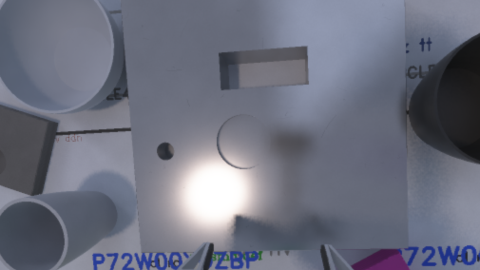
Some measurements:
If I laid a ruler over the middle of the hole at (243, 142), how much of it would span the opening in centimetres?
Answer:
3.5
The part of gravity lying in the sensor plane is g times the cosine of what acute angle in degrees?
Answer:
80
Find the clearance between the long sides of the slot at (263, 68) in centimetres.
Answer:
2.3
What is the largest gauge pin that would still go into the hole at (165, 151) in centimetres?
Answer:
1.2
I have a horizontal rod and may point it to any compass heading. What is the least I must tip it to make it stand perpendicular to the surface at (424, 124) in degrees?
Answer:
7
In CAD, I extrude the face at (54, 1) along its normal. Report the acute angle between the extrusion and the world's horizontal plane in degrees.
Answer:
32
